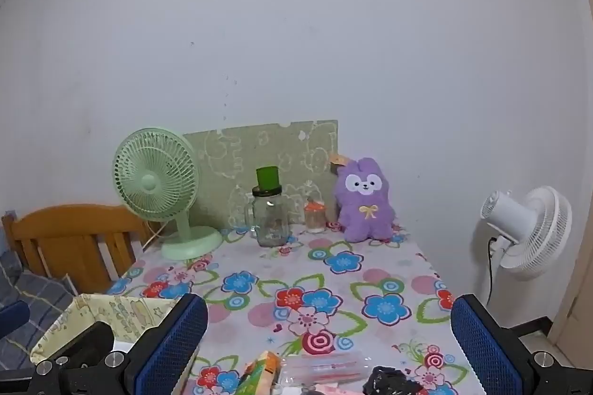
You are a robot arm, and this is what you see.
(1) I'm wondering whether the purple plush rabbit located at (361, 190) is less wide than 6 cm.
[1] No
[2] Yes
Solution: 1
(2) distance from camera to the small jar located at (314, 210)?
[1] 40.9 cm
[2] 72.0 cm
Solution: 2
(3) What distance is the white floor fan located at (535, 227) from the camera at?
[1] 115.0 cm
[2] 37.2 cm
[3] 65.4 cm
Solution: 3
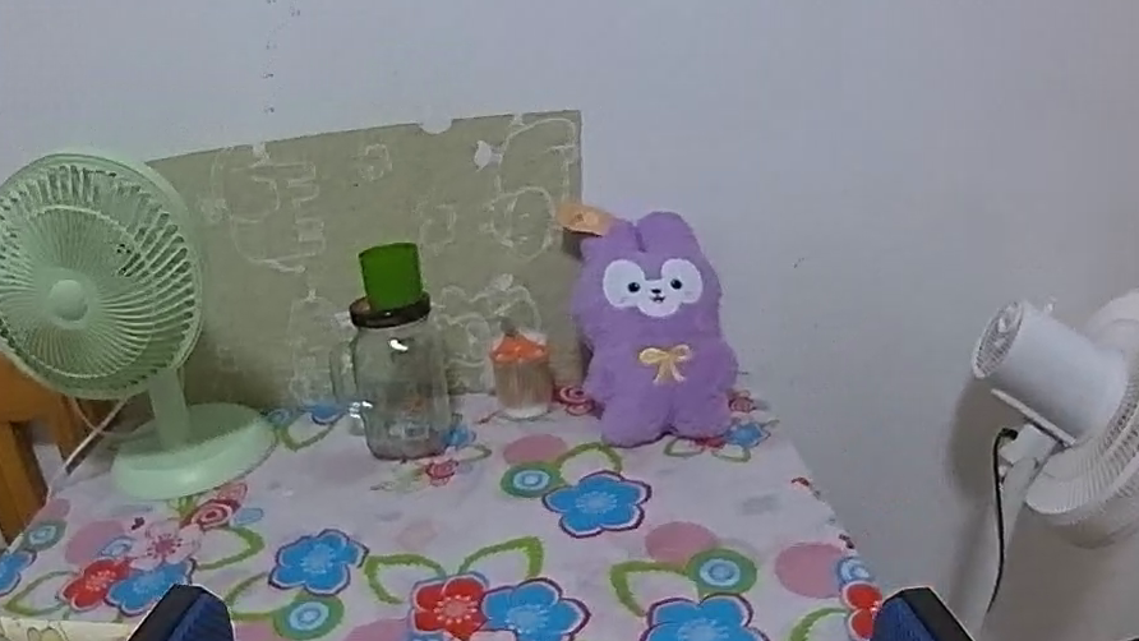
(4) I'm wondering whether the purple plush bunny located at (644, 300) is less wide than 29 cm.
[1] No
[2] Yes
Solution: 2
(5) distance from camera to the purple plush bunny located at (644, 300)?
[1] 18.7 cm
[2] 9.7 cm
[3] 69.6 cm
[4] 36.1 cm
Solution: 3
(6) What distance is the green desk fan located at (83, 249) from the camera at?
[1] 97.6 cm
[2] 180.6 cm
[3] 52.8 cm
[4] 28.5 cm
Solution: 3
